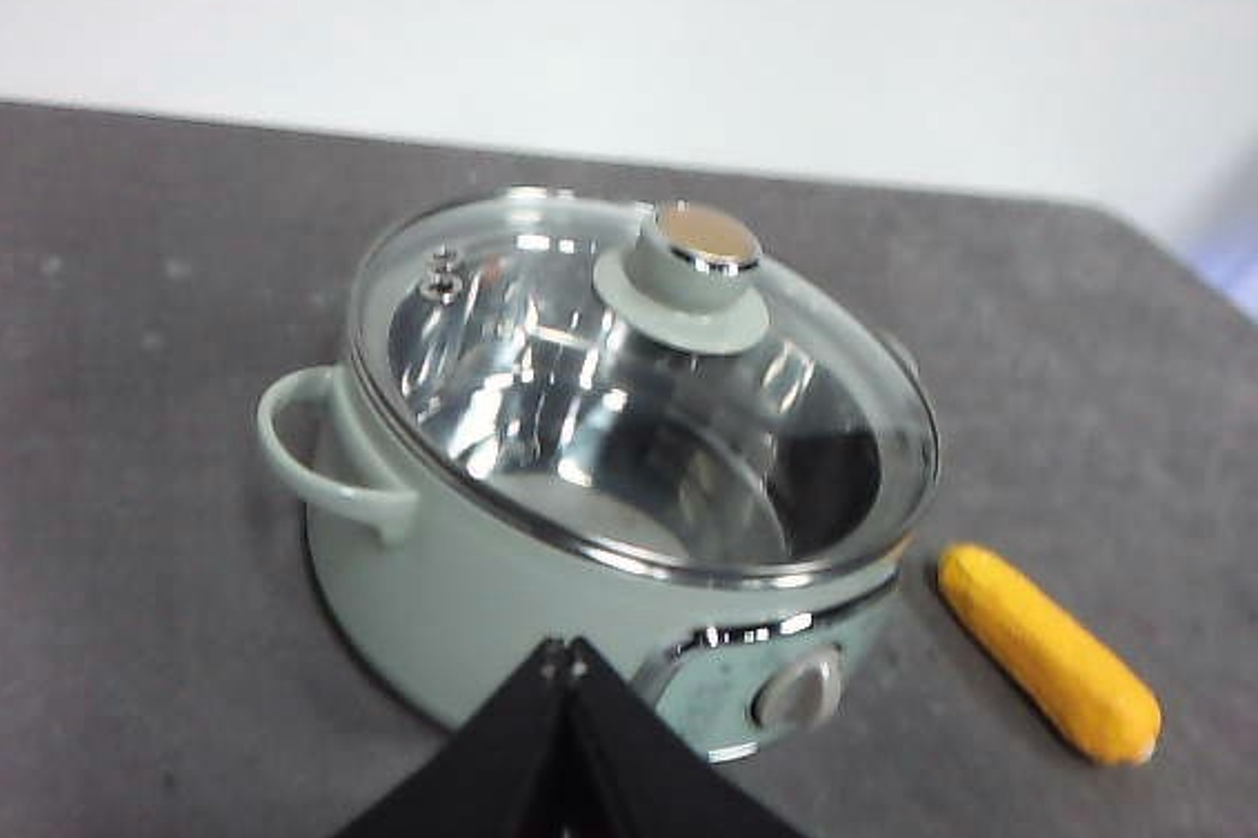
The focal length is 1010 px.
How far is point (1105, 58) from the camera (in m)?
0.943
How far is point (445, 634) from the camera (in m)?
0.351
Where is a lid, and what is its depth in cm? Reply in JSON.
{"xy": [525, 387], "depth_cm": 49.3}
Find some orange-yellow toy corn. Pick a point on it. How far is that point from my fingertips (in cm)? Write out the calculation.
Where the fingertips would meet: at (562, 672), depth ≈ 13.3 cm
Orange-yellow toy corn: at (1096, 701), depth ≈ 47.1 cm
Ahead = object depth − fingertip depth = 47.1 − 13.3 = 33.8 cm
Right of the fingertips ≈ 24.8 cm
Down from the fingertips ≈ 8.1 cm
Straight-line distance = √(ahead² + right² + down²) = √(33.8² + 24.8² + 8.1²) = 42.7 cm
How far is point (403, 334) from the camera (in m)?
0.396
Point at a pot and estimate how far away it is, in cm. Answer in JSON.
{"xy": [607, 432], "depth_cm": 51.5}
